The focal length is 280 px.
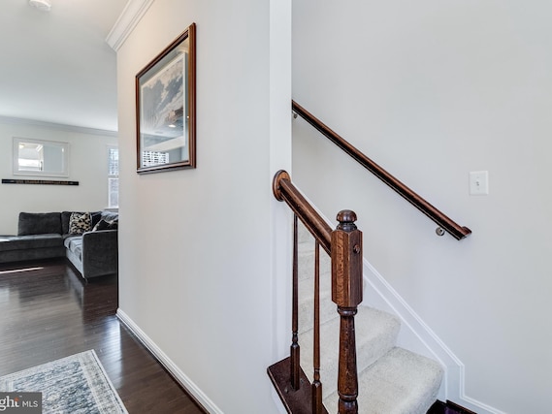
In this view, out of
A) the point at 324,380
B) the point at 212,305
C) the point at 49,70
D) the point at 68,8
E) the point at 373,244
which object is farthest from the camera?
the point at 49,70

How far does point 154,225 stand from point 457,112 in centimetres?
197

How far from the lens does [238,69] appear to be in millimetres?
1219

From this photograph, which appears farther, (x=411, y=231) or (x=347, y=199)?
(x=347, y=199)

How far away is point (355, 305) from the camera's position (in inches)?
28.1

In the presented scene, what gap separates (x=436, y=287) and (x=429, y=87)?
1057mm

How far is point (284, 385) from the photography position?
1.01 m

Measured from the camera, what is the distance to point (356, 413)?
722 millimetres

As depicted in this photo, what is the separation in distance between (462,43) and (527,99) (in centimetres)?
42

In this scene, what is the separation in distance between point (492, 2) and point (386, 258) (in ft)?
4.41

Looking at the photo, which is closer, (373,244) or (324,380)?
(324,380)

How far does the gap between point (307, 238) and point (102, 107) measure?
14.8ft

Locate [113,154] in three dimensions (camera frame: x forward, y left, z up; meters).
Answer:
(6.69, 3.79, 1.23)

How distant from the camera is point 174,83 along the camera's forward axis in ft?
5.70

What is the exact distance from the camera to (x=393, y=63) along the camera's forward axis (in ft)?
5.29

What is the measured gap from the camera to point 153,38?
1974mm

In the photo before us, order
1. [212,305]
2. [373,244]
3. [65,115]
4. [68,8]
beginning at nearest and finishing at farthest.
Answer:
[212,305], [373,244], [68,8], [65,115]

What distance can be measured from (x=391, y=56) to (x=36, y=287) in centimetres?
448

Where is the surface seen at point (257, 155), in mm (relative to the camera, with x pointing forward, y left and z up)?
(1128, 73, 207)

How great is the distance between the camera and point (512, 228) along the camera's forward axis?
46.9 inches

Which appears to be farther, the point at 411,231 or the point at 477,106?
the point at 411,231

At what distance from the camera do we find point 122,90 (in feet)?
8.37

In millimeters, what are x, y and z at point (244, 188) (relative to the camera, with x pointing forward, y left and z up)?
(1196, 131, 78)
